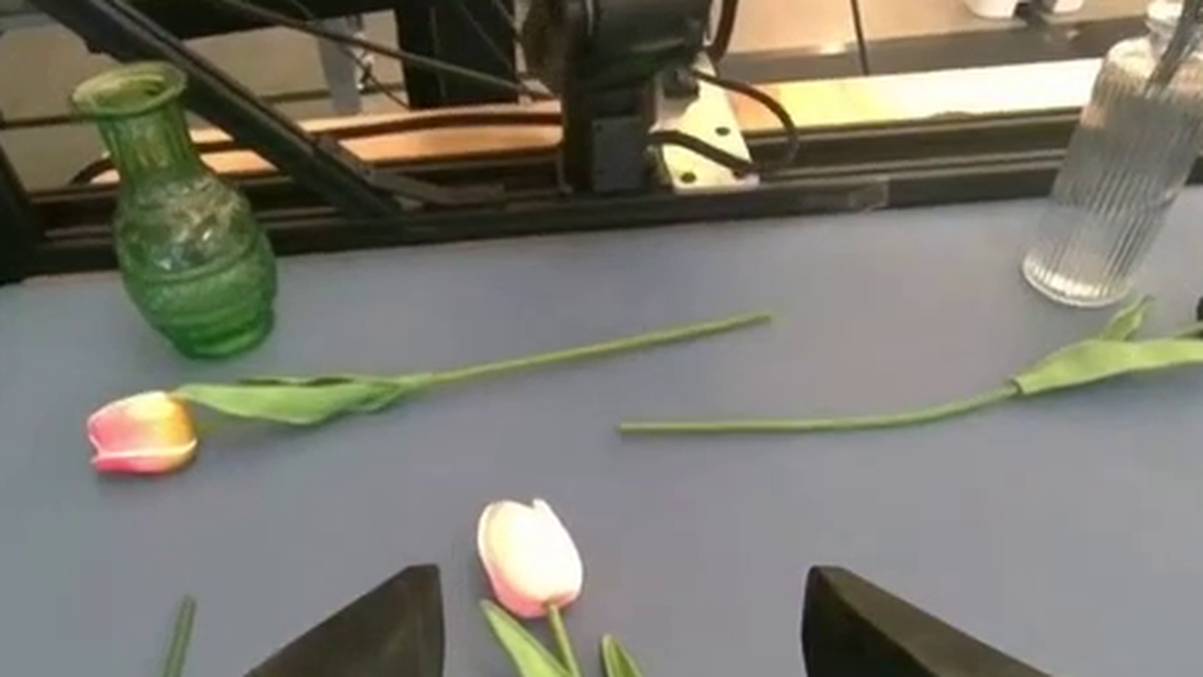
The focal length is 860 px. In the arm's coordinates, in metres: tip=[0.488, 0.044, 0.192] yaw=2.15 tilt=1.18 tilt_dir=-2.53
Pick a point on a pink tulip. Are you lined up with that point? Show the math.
Pink tulip: at (532, 556)
Going straight down, the gripper lands: below the picture
Gap right in the picture ≈ -0.028 m
Gap up in the picture ≈ 0.143 m
Picture right, in the arm's axes = (cos(yaw), sin(yaw)) = (cos(2.15), sin(2.15)) = (-0.547, 0.837)
Picture up, in the arm's axes = (-sin(yaw), cos(yaw)) = (-0.837, -0.547)
Move = gap right · picture right + gap up · picture up = -0.028 · (-0.547, 0.837) + 0.143 · (-0.837, -0.547) = (-0.104, -0.102) m
Goal = tip + move = (0.488, 0.044) + (-0.104, -0.102) = (0.384, -0.058) m
Distance to move = √((-0.104)² + (-0.102)²) = 0.146 m
Lined up (within 0.02 m)? 0.146 ≥ 0.02, so no
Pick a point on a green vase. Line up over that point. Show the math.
Green vase: at (184, 213)
Going straight down, the gripper lands: below the picture
Gap right in the picture ≈ -0.188 m
Gap up in the picture ≈ 0.301 m
Picture right, in the arm's axes = (cos(yaw), sin(yaw)) = (cos(2.15), sin(2.15)) = (-0.547, 0.837)
Picture up, in the arm's axes = (-sin(yaw), cos(yaw)) = (-0.837, -0.547)
Move = gap right · picture right + gap up · picture up = -0.188 · (-0.547, 0.837) + 0.301 · (-0.837, -0.547) = (-0.149, -0.322) m
Goal = tip + move = (0.488, 0.044) + (-0.149, -0.322) = (0.339, -0.278) m
Distance to move = √((-0.149)² + (-0.322)²) = 0.355 m
Lined up to begin with (within 0.02 m)? 0.355 ≥ 0.02, so no
